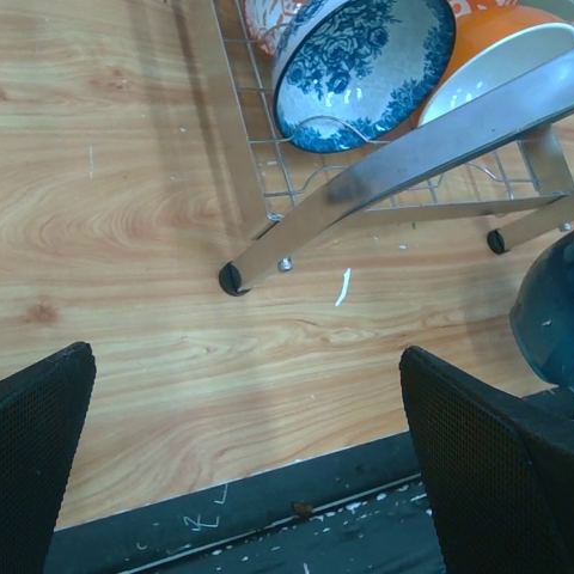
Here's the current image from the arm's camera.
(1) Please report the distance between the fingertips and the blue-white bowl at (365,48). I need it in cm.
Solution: 28.3
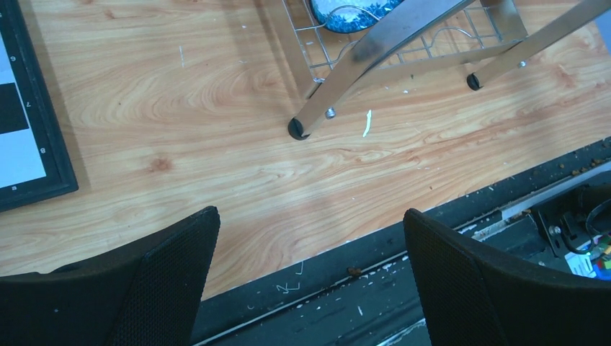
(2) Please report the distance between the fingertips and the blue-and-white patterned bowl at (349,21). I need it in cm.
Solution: 23.6
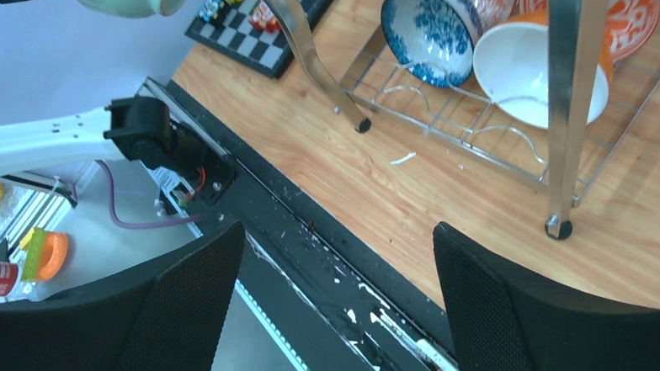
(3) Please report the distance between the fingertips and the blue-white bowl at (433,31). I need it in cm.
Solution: 34.1
